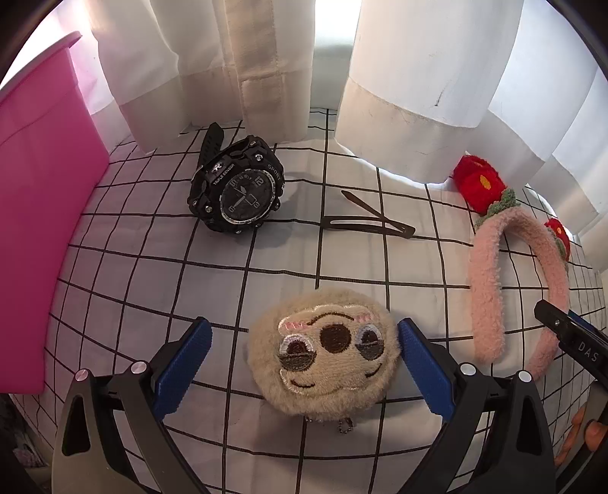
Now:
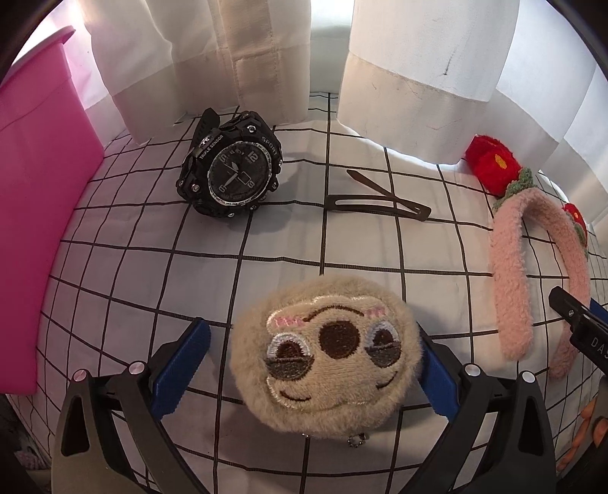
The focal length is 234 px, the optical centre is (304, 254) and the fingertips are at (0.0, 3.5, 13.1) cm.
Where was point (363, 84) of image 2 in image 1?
[360, 111]
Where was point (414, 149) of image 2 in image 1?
[404, 171]
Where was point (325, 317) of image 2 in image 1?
[324, 321]
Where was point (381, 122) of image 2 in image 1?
[375, 147]
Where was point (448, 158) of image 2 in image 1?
[436, 179]
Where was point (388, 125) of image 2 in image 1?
[381, 150]
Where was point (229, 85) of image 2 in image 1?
[234, 102]
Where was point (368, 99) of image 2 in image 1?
[364, 126]
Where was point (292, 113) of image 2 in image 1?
[293, 133]
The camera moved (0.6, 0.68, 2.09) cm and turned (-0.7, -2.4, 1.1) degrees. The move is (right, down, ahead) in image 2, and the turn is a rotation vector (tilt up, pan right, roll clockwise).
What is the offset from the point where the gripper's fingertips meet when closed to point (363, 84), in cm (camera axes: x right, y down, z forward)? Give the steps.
Same point in image 1: (360, 111)
Lens distortion: too large to triangulate
Depth by eye ≈ 13.7 cm
Right of the camera ≈ 4.4 cm
Down from the camera ≈ -12.7 cm
Offset = (right, down, depth) − fingertips = (4.4, -12.7, 13.7) − (0.0, 3.5, 13.1) = (4.4, -16.2, 0.6) cm
Between the fingers? no
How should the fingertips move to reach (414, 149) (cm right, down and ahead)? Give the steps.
Same point in image 1: (404, 171)
Lens distortion: too large to triangulate
Depth by eye ≈ 16.2 cm
Right of the camera ≈ 9.0 cm
Down from the camera ≈ -8.7 cm
Offset = (right, down, depth) − fingertips = (9.0, -8.7, 16.2) − (0.0, 3.5, 13.1) = (9.0, -12.2, 3.1) cm
Between the fingers? no
